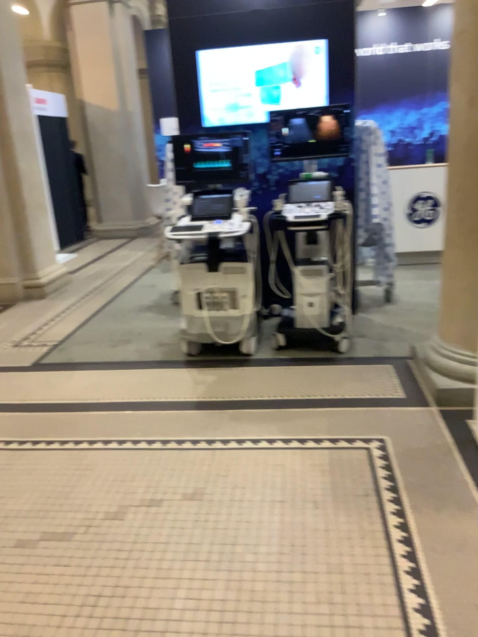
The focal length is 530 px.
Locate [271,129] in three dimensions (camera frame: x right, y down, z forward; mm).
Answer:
(251, -1370, 4016)

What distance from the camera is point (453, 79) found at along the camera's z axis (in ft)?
8.72

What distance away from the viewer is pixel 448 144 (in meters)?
2.75

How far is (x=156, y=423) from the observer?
3.00 metres

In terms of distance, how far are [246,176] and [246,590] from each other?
8.97 ft

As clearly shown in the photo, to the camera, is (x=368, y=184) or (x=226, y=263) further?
(x=368, y=184)

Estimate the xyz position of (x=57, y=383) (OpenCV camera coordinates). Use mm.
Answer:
(-1222, 485, 3611)

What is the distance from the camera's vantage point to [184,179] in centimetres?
381

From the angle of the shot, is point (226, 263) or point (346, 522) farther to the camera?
point (226, 263)

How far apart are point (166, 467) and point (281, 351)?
150cm

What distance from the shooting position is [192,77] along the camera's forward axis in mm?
4125

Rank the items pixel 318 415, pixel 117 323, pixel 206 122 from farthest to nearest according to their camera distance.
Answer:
pixel 117 323, pixel 206 122, pixel 318 415

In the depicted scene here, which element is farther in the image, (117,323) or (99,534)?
(117,323)

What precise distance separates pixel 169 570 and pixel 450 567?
996 mm

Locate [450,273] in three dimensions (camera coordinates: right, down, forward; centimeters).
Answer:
(117, -21, 294)

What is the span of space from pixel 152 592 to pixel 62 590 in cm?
33

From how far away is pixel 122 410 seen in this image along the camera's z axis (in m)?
3.18

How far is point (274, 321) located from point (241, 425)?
3.85ft

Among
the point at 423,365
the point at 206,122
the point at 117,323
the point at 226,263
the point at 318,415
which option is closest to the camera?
the point at 318,415

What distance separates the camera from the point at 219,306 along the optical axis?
12.9ft

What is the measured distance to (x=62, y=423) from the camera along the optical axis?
3.07 meters

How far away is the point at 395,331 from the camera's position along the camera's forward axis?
4.06 m

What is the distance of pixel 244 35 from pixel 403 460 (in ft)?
10.8
